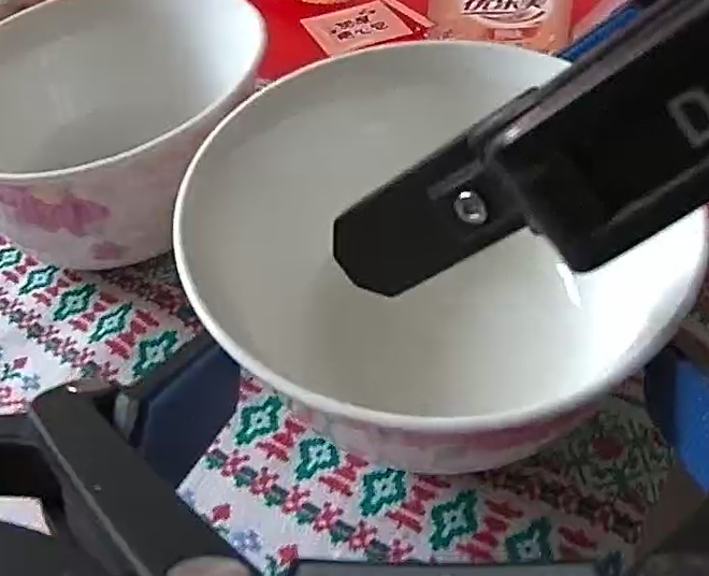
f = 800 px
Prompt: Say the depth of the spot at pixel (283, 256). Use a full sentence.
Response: Looking through the camera, the spot at pixel (283, 256) is about 17.5 centimetres away.

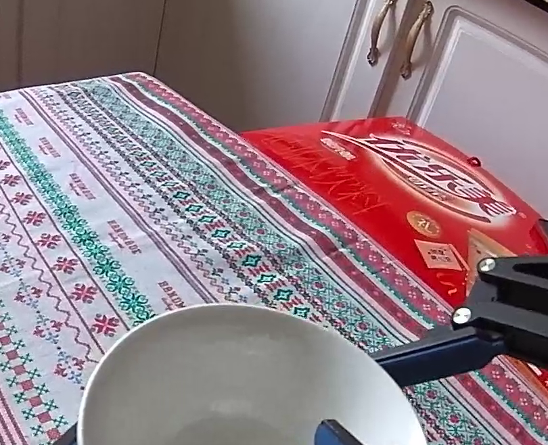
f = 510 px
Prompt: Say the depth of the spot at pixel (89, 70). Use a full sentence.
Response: Looking through the camera, the spot at pixel (89, 70) is about 113.9 centimetres away.

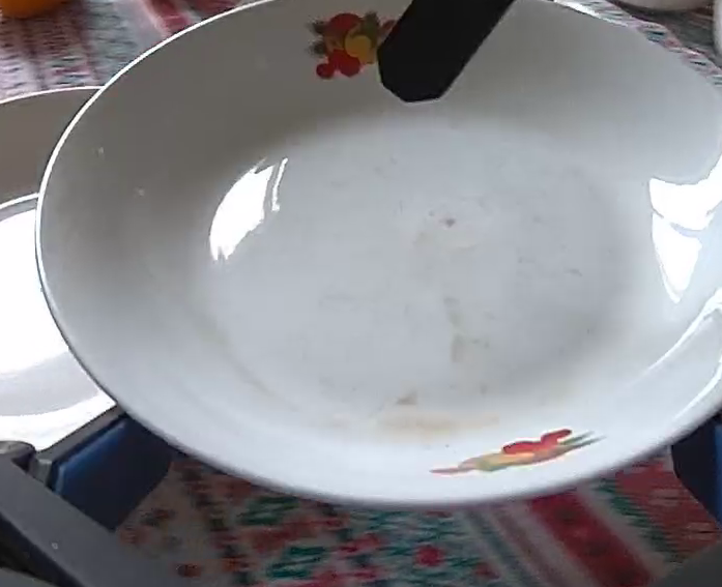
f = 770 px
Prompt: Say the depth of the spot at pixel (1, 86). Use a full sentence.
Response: Looking through the camera, the spot at pixel (1, 86) is about 36.8 centimetres away.

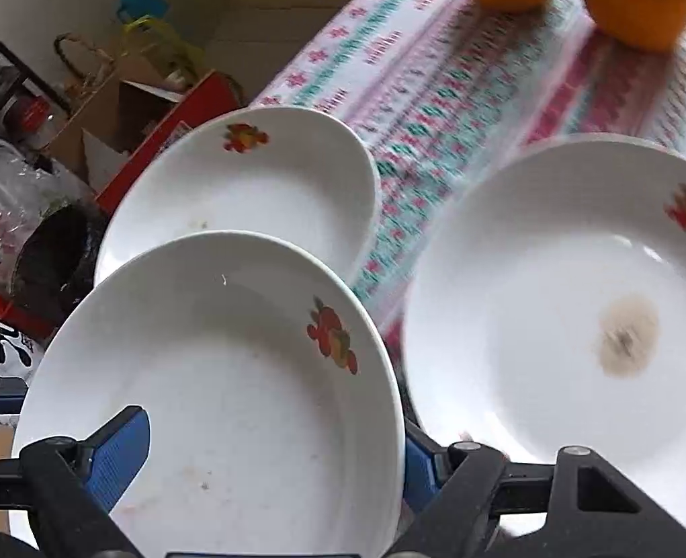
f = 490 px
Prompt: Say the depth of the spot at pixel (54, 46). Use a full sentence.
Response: Looking through the camera, the spot at pixel (54, 46) is about 133.0 centimetres away.

